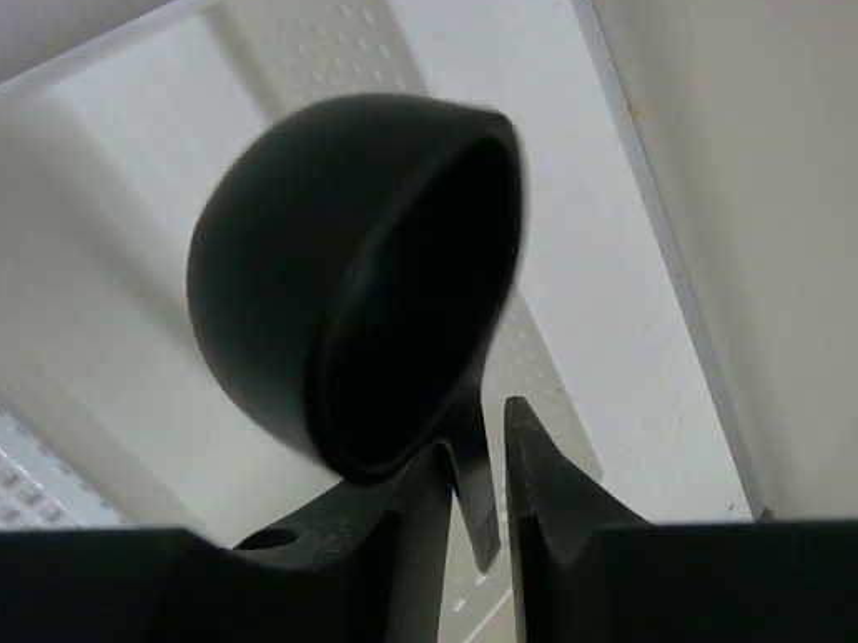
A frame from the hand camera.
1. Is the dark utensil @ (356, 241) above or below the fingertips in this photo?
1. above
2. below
1.
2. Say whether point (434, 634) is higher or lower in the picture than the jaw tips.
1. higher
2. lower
2.
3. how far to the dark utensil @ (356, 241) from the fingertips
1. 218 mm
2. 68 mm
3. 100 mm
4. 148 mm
2.
